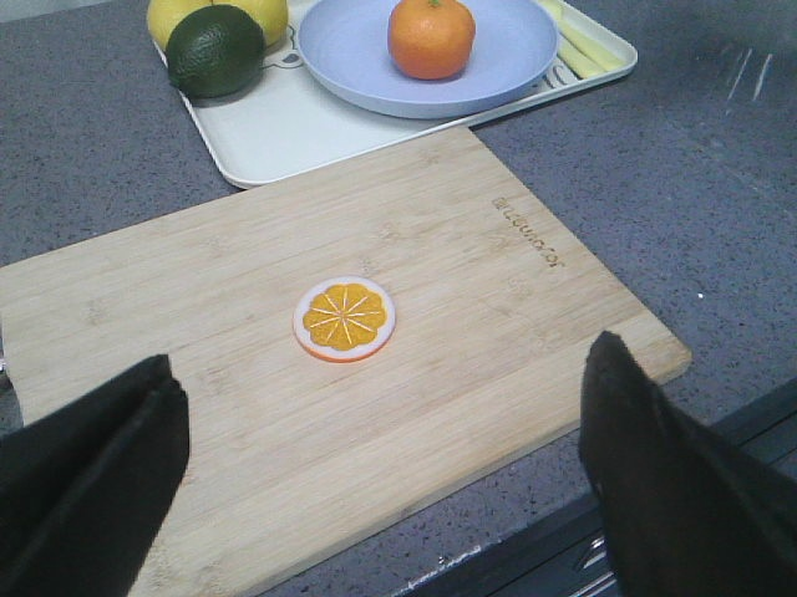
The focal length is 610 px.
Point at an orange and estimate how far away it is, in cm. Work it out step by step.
Location: (430, 31)
Opposite edges: (389, 39), (472, 39)
Span in pixels = 472 - 389 = 83 px
Physical span: about 6.8 cm
Distance = focal length * physical span / span in pixels = 610 * 6.8 / 83 = 50.0 cm
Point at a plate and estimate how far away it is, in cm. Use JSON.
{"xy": [341, 31], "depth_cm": 59.2}
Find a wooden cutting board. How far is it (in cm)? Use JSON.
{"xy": [316, 453], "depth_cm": 29.5}
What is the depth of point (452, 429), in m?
0.303
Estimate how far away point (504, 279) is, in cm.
36.6
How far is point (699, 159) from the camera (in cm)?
45.8
